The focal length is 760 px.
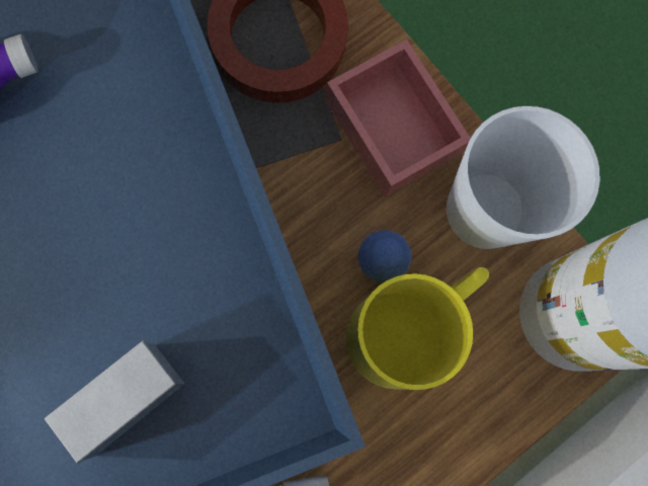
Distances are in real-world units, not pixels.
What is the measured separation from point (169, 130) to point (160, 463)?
25.5 centimetres

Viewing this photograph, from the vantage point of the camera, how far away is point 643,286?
0.397 meters

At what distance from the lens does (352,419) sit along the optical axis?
0.454 meters

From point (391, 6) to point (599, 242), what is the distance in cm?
106.8

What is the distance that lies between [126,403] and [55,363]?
8.8cm

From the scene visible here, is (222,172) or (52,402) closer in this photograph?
(52,402)

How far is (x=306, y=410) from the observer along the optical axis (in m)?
0.568

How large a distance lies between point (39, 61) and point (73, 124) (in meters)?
0.060

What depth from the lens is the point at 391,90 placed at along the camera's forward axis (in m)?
0.618

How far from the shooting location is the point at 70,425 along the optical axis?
504 mm

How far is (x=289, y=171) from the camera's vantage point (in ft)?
1.989

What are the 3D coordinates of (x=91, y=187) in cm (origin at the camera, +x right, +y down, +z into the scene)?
(-18.1, -4.3, 58.9)

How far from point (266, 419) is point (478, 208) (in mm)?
220

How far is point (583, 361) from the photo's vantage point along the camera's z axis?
0.531m

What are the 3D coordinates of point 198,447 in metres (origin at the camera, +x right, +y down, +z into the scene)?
(-0.092, 0.150, 0.558)

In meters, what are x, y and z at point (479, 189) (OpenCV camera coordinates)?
(0.123, -0.042, 0.609)

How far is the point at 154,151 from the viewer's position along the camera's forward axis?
23.52 inches

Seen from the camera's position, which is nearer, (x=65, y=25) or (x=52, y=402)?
(x=52, y=402)

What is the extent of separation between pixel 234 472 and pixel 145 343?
0.112 m

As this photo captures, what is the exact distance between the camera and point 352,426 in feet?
1.488
